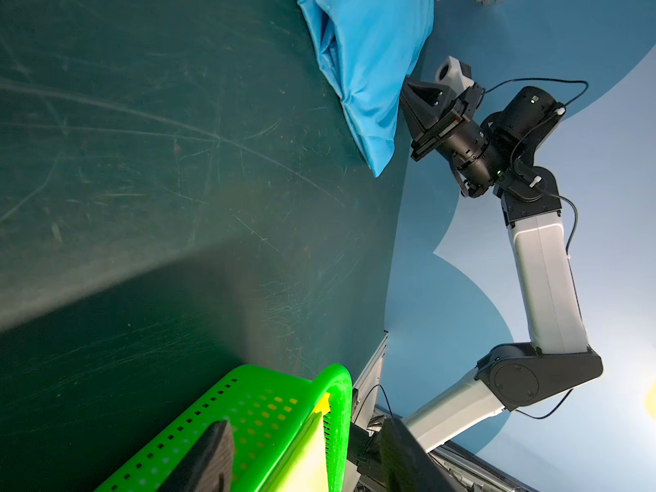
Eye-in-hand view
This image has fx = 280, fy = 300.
Question: If you stretched a string from the point at (531, 296) straight to the bright green basket located at (260, 396), how long would it be?
(1) 775 millimetres
(2) 91 millimetres
(3) 186 millimetres
(4) 380 millimetres
Answer: (4)

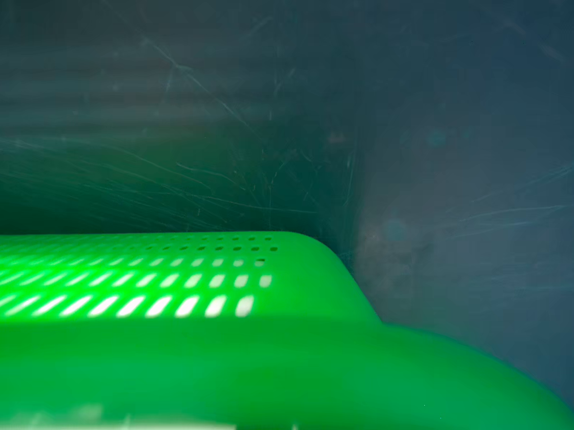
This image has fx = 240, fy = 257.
Question: If you stretched a string from the point at (234, 206) straight to the point at (169, 74), how long would it be?
(1) 90 millimetres
(2) 62 millimetres
(3) 130 millimetres
(4) 42 millimetres
Answer: (2)

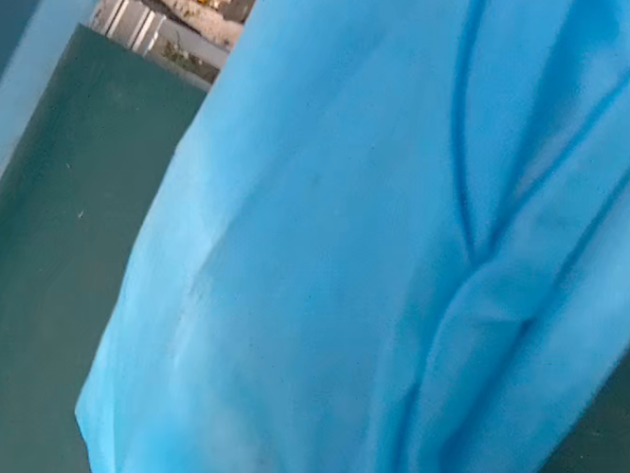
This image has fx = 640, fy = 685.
Question: If you stretched a string from the point at (27, 308) straight to the point at (59, 220), how long would it be?
(1) 15 millimetres
(2) 33 millimetres
(3) 22 millimetres
(4) 48 millimetres
Answer: (4)

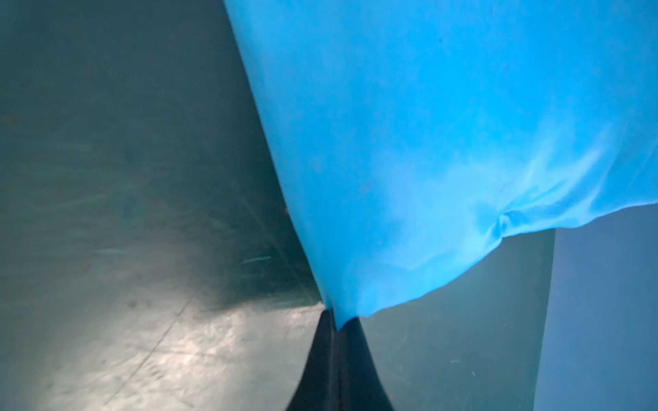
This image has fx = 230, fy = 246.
Question: If you stretched a string from the blue folded raincoat located at (445, 142) straight to the point at (470, 309), how long would it be?
(1) 51 millimetres
(2) 110 millimetres
Answer: (2)

